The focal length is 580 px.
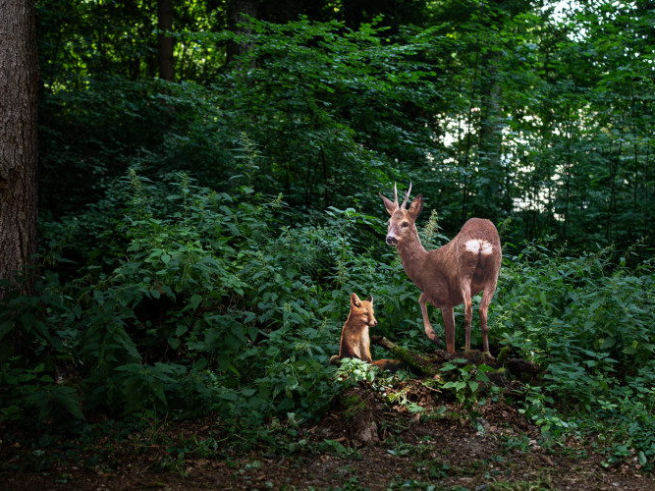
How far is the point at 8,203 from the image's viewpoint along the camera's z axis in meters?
4.32

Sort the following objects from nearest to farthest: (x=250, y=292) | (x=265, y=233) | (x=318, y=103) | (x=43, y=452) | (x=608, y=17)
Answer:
(x=43, y=452), (x=250, y=292), (x=265, y=233), (x=318, y=103), (x=608, y=17)

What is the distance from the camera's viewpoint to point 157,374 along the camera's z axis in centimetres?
379

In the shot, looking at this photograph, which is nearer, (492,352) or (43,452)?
(43,452)

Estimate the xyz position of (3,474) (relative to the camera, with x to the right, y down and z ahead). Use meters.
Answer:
(-1.71, 1.22, 3.30)

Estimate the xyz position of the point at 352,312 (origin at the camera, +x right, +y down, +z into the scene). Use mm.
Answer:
(202, 537, 4599)

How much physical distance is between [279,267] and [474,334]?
1897 millimetres

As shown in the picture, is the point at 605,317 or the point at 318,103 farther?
the point at 318,103

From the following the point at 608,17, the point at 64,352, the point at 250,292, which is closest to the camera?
the point at 64,352

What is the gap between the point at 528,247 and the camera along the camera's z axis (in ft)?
23.4

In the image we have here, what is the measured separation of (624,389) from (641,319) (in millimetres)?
966

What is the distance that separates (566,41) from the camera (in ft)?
38.5

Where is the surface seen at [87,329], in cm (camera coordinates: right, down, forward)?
(-157, 56, 402)

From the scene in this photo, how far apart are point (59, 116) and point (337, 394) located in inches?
291

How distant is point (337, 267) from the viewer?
19.4ft

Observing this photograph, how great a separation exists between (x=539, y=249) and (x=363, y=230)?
3.37 metres

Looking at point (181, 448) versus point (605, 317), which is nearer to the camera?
point (181, 448)

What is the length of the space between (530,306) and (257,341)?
2.70 meters

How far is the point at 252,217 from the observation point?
6.11 meters

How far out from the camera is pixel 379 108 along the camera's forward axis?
36.0 feet

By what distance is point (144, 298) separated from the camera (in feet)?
17.5

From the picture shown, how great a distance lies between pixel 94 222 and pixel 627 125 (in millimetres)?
9174

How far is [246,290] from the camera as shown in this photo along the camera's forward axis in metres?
5.05
